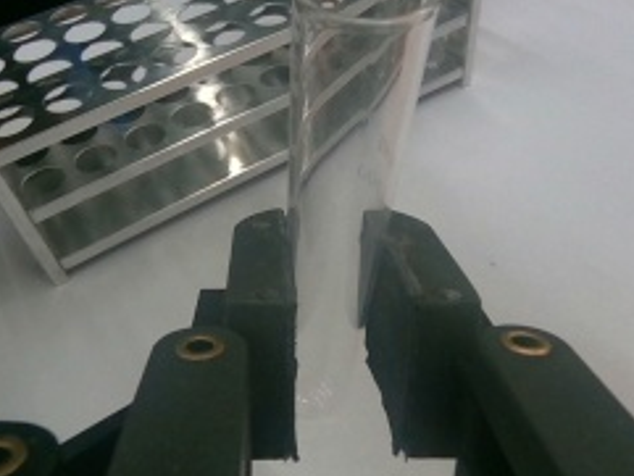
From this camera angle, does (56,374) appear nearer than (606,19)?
Yes

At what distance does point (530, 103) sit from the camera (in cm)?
31.1

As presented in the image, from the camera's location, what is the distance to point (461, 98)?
0.320 metres

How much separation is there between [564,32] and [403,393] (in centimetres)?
34.0

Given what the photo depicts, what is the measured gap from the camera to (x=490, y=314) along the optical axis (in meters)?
0.223

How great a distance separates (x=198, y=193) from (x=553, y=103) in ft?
0.625

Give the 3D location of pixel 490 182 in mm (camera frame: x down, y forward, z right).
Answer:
(-25, 273, 81)

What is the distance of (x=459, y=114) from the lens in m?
0.310

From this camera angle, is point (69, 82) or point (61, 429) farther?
point (69, 82)

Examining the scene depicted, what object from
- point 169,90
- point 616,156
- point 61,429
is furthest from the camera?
point 616,156

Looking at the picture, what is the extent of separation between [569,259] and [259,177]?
146 millimetres

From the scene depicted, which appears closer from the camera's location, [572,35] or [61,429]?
[61,429]

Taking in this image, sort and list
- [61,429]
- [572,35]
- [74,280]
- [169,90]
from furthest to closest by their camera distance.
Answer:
[572,35] → [74,280] → [169,90] → [61,429]

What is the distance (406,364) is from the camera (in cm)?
7.9

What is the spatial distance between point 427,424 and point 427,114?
0.252 m

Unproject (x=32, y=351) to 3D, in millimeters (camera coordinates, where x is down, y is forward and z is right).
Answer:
(47, 227, -117)

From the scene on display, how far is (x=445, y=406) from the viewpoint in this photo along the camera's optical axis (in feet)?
0.266

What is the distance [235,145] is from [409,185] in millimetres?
84

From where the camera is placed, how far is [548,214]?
0.256 metres

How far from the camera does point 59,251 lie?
0.244 meters

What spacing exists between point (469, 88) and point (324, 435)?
0.216 metres

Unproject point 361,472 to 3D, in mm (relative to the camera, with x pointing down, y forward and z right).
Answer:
(77, 184, 15)

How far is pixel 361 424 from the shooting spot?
195mm
